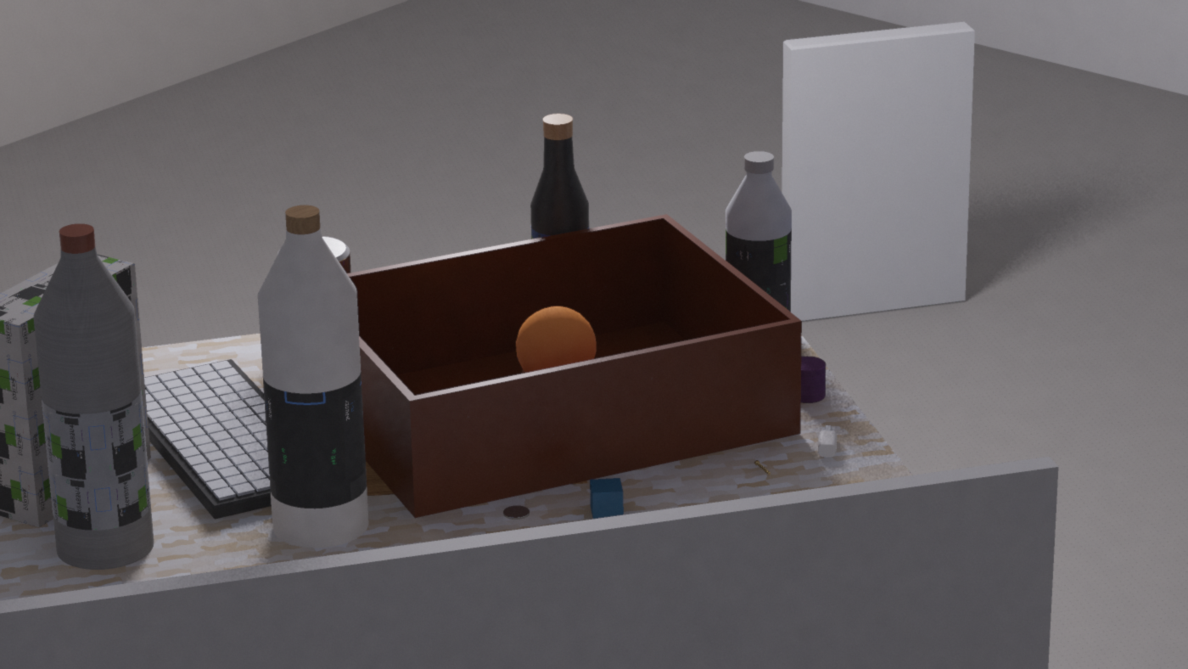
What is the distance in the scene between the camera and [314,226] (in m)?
2.738

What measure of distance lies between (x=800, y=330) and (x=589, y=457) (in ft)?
0.782

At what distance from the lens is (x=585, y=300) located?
3.216m

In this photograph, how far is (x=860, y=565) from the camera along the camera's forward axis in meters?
2.598

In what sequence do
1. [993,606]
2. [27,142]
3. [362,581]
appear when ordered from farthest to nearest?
[27,142] → [993,606] → [362,581]

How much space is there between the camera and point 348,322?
2762mm

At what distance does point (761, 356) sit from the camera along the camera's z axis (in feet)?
9.754

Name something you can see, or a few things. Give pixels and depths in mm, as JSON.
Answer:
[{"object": "cylinder", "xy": [812, 379], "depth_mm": 3079}, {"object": "keyboard", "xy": [212, 435], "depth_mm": 3006}]

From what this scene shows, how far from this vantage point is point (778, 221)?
316.8 centimetres

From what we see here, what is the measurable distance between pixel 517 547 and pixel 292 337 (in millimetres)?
357

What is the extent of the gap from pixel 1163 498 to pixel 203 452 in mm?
2242

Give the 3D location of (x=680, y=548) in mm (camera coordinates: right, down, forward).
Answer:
(70, 175, 2546)

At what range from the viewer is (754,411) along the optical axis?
299.4 cm

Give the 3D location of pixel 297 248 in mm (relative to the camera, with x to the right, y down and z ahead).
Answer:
(-260, -76, 2740)

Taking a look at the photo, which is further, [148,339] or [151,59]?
[151,59]

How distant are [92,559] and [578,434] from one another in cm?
46.4

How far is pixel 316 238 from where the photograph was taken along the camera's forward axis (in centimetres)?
274.4

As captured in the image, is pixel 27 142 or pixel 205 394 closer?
pixel 205 394
